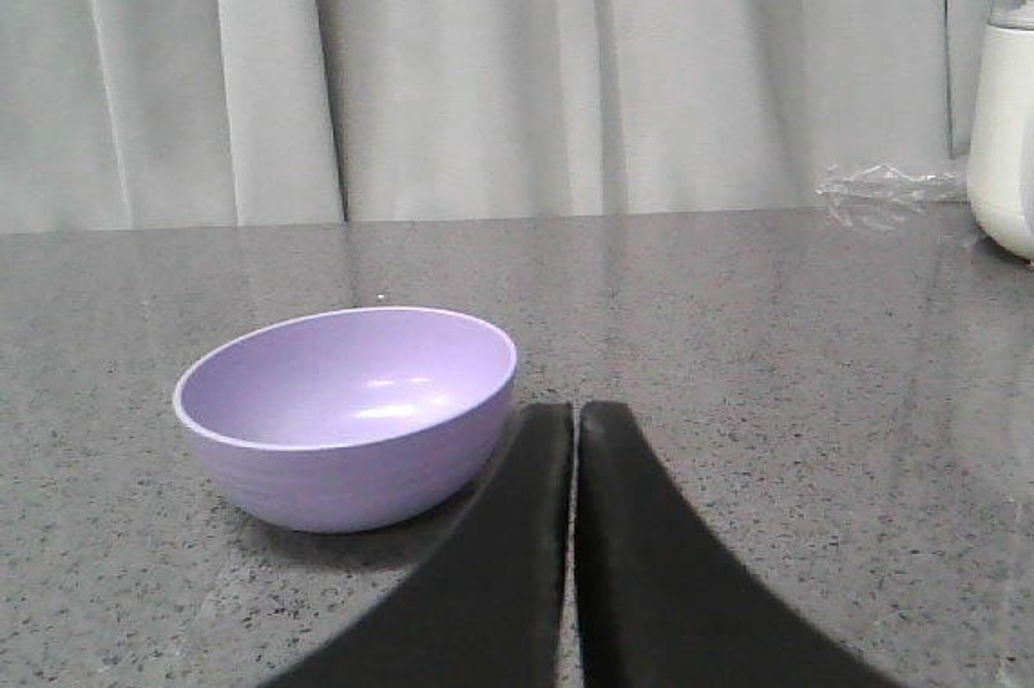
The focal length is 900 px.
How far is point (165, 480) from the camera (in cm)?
39.2
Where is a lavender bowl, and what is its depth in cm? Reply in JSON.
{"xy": [332, 422], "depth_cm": 40.0}
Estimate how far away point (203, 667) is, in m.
0.284
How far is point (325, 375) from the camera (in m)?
0.407
